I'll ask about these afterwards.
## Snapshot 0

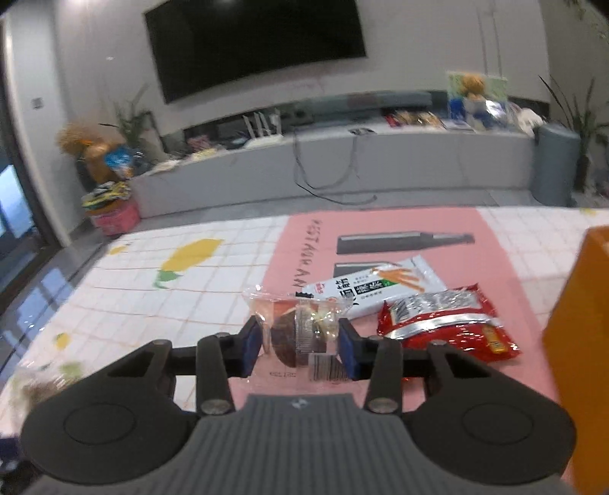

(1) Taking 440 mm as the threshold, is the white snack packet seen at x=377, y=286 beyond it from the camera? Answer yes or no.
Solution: no
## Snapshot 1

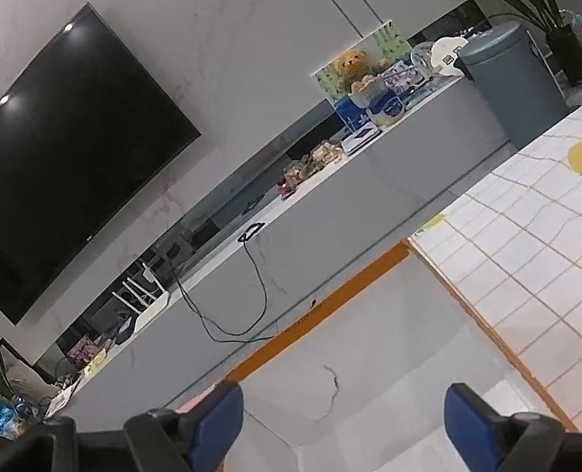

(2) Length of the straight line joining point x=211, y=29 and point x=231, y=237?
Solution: It comes to 803 mm.
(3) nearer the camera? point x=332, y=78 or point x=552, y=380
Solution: Point x=552, y=380.
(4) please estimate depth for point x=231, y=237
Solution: Estimated at 1863 mm.
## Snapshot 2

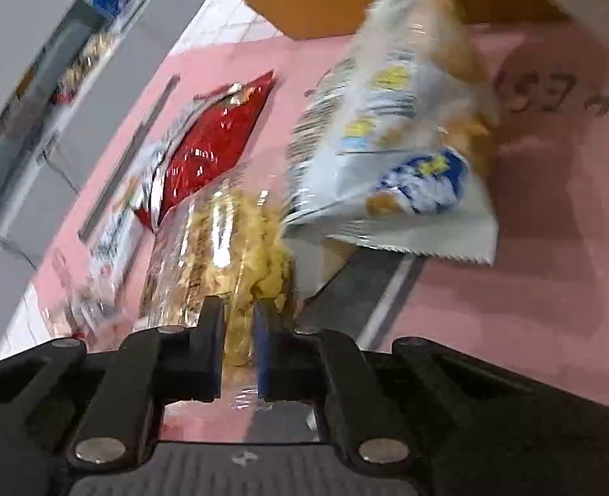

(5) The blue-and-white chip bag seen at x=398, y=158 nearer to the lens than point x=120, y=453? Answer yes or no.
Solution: no
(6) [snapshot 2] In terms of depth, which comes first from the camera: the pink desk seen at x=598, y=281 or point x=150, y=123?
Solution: The closer one is the pink desk seen at x=598, y=281.
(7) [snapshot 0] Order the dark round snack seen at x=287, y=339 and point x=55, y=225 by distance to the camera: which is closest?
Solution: The dark round snack seen at x=287, y=339 sits closer.
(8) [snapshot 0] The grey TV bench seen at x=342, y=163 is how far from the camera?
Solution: Close to 1342 mm.
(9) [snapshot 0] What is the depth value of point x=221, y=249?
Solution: Approximately 398 mm.
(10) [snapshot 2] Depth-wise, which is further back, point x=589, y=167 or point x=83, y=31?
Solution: The farther one is point x=83, y=31.
